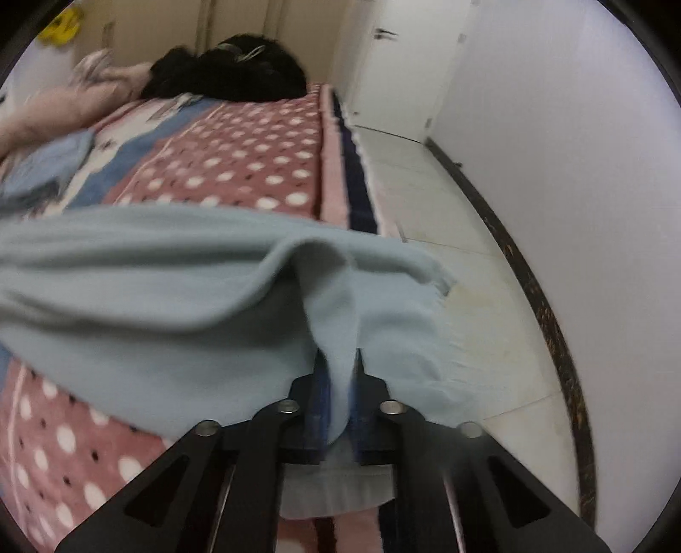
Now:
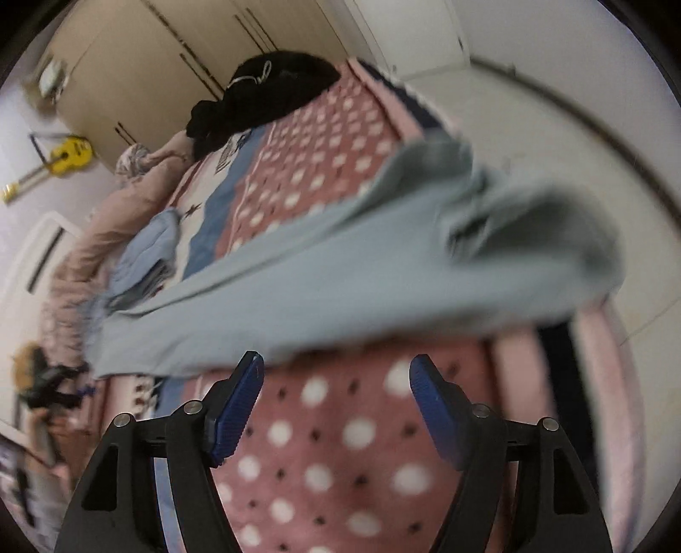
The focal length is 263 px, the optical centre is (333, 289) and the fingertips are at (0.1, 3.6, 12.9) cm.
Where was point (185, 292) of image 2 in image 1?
[54, 231]
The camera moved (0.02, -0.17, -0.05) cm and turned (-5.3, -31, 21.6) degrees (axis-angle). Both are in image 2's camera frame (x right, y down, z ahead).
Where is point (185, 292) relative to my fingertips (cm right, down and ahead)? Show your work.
Same point in image 1: (54, 231)
Lens distortion: too large to triangulate
Estimated depth: about 29.2 cm
Right of the camera: about -18.6 cm
Down from the camera: about 0.4 cm
Offset = (right, down, depth) - fingertips = (-18.6, 0.4, 29.2) - (0.1, 3.6, 12.9) = (-18.7, -3.2, 16.3) cm
Would closing now pinch that exact spot? no
